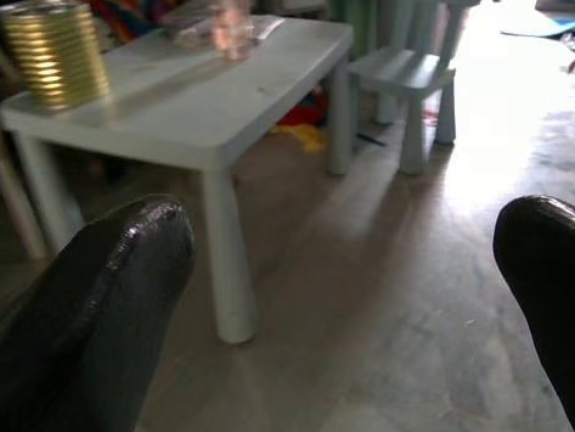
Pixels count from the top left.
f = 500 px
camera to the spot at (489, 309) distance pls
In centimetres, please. 108.3 cm.
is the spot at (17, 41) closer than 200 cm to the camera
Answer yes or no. yes
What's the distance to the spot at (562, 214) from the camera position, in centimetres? 8.3 cm, roughly.
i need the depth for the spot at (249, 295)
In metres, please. The depth is 1.011 m.
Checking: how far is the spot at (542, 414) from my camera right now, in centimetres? The depth is 89.7 cm.
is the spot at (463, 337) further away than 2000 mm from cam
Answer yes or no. no
